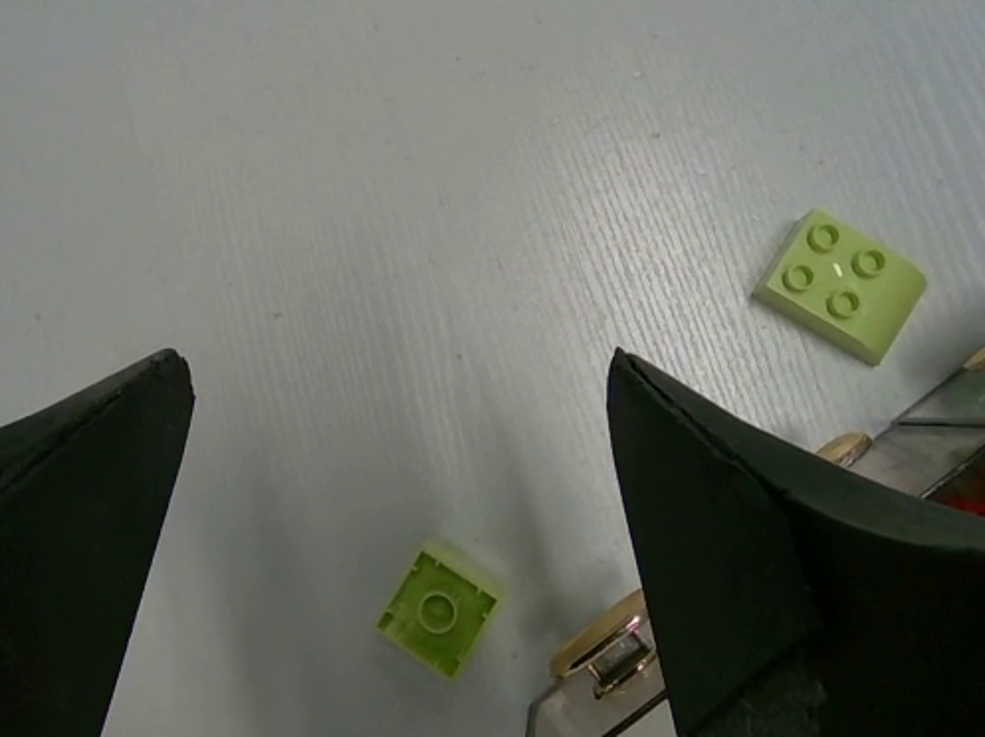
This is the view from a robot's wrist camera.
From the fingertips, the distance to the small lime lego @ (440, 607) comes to 14.3 cm.
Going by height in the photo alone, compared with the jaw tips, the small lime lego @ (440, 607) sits lower.
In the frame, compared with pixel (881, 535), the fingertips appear higher.
